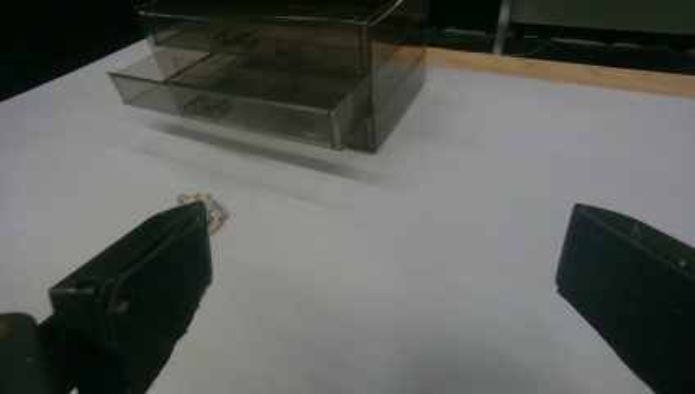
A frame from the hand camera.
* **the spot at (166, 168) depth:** 31.3 cm
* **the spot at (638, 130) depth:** 29.6 cm
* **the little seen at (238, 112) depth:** 26.1 cm
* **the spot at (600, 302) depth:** 7.6 cm
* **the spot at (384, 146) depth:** 30.8 cm
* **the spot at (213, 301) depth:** 21.2 cm
